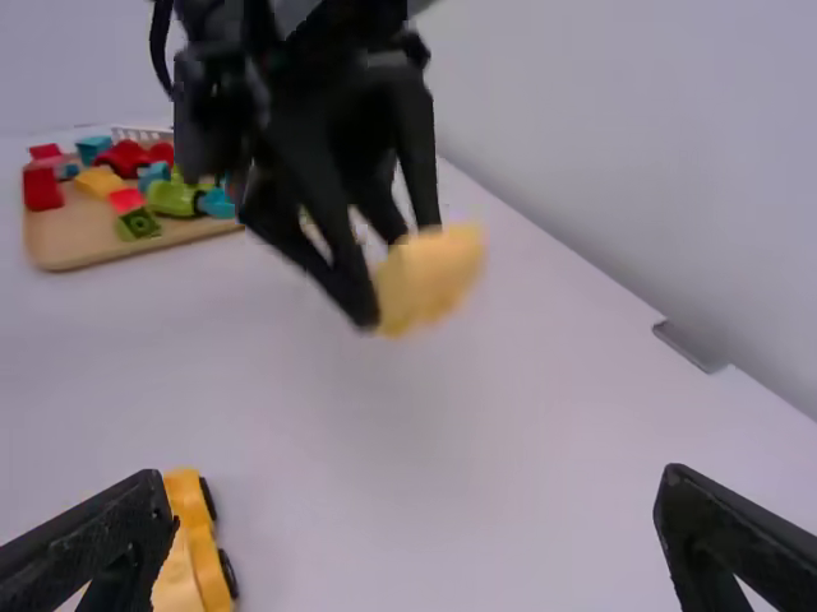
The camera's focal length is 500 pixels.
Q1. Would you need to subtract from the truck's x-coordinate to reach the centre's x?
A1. No

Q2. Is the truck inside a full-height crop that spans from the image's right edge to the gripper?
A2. No

